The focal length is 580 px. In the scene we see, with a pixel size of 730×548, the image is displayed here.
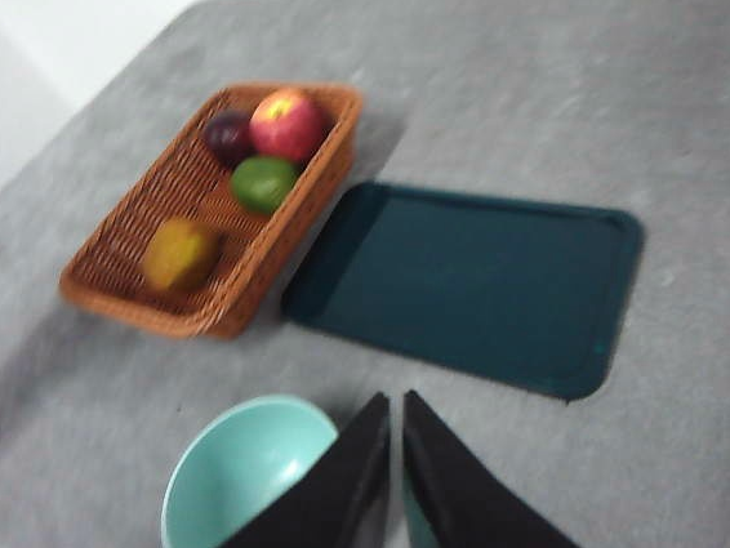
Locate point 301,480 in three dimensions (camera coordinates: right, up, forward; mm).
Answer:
(-9, -30, 85)

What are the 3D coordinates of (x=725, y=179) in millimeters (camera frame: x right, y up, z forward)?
(273, 72, 431)

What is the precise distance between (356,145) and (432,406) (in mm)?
308

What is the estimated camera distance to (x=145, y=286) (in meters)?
0.564

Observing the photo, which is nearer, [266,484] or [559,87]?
[266,484]

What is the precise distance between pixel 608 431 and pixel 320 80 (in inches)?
20.40

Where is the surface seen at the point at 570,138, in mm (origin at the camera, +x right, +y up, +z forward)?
(182, 120, 509)

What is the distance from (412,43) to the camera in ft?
2.238

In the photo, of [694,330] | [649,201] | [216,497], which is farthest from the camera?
[649,201]

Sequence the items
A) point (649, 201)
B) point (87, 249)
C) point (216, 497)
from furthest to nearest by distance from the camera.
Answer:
1. point (87, 249)
2. point (649, 201)
3. point (216, 497)

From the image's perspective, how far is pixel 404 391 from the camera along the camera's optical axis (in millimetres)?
417

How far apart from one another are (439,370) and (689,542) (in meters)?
0.180

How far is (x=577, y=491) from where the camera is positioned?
1.116ft

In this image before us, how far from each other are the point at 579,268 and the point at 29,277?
1.860ft

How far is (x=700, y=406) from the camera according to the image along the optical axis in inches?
13.53

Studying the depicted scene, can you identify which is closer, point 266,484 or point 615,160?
point 266,484

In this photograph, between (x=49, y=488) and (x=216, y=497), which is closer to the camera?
(x=216, y=497)

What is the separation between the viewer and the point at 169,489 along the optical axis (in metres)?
0.375

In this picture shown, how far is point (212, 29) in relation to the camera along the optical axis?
88.2 centimetres

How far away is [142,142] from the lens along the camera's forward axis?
0.748 m

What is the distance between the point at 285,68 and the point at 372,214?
0.314m

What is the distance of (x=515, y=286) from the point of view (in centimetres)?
43.3

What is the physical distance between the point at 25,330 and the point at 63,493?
0.203 m
